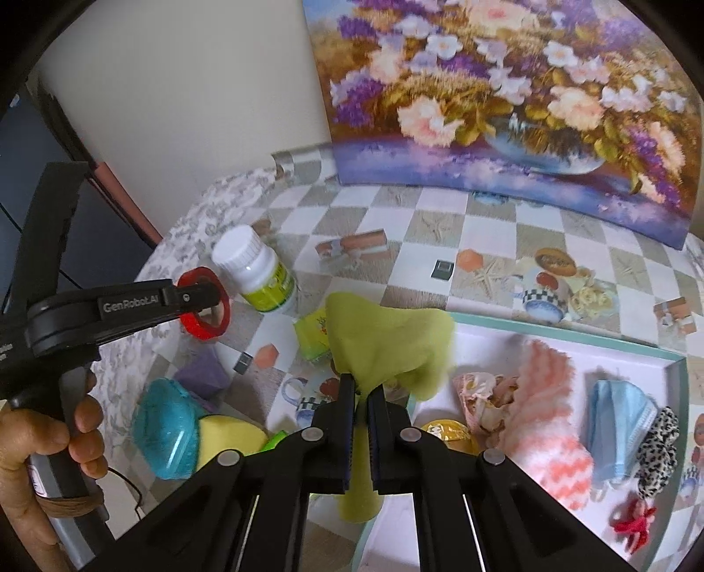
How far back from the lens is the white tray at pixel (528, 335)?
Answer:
0.198 meters
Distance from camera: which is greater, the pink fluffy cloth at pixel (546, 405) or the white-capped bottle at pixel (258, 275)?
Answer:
the white-capped bottle
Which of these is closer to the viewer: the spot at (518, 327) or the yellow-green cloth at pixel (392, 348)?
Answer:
the yellow-green cloth at pixel (392, 348)
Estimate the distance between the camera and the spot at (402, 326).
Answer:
0.141 meters
